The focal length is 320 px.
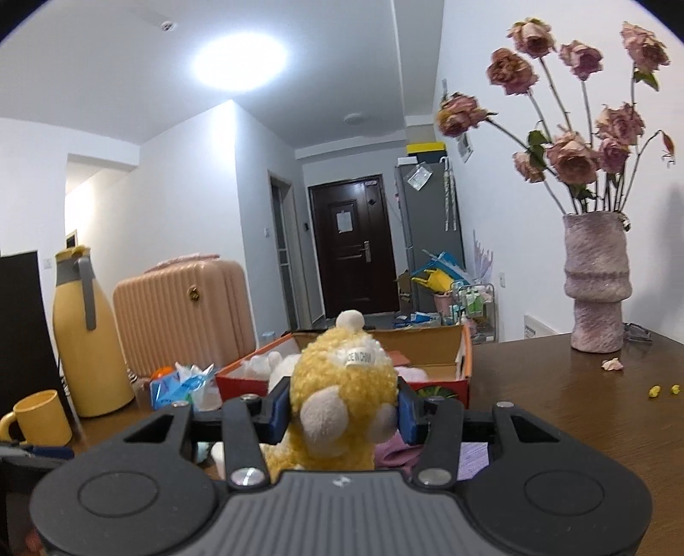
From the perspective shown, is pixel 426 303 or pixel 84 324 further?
pixel 426 303

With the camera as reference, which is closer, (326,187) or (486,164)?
(486,164)

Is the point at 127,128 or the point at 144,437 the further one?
the point at 127,128

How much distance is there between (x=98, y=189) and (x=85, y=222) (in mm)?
508

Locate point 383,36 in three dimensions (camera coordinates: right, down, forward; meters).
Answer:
(0.328, -2.212, 1.863)

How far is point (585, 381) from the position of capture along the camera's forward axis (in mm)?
350

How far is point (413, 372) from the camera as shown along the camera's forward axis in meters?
0.395

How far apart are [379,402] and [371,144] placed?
4.855m

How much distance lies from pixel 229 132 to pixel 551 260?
9.691 feet

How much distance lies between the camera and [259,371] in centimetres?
42.4

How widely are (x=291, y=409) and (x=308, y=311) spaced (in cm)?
432.5

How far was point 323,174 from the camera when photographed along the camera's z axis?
4696 millimetres

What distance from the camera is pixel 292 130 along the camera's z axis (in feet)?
12.226

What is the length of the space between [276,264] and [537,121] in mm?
3104

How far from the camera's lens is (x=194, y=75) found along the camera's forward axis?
1983mm

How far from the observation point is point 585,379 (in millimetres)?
358

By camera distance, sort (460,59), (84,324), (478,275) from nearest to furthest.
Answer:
1. (84,324)
2. (460,59)
3. (478,275)

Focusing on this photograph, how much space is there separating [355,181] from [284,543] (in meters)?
5.009

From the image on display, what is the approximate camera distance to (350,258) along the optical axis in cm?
487.1

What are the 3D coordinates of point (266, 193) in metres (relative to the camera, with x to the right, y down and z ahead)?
(-0.874, -1.320, 3.431)

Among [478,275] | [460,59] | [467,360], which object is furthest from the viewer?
[478,275]

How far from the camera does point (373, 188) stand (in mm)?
4598

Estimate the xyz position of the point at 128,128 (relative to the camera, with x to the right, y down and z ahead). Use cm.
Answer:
(-231.1, -195.0, 243.7)
